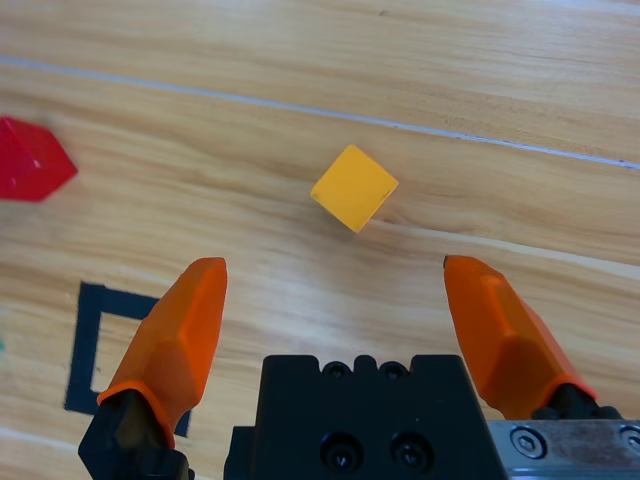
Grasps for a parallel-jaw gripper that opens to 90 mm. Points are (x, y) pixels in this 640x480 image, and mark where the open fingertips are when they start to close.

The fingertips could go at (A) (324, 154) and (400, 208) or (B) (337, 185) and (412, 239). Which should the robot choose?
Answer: A

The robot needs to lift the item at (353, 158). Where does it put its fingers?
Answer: [[318, 163], [389, 220]]

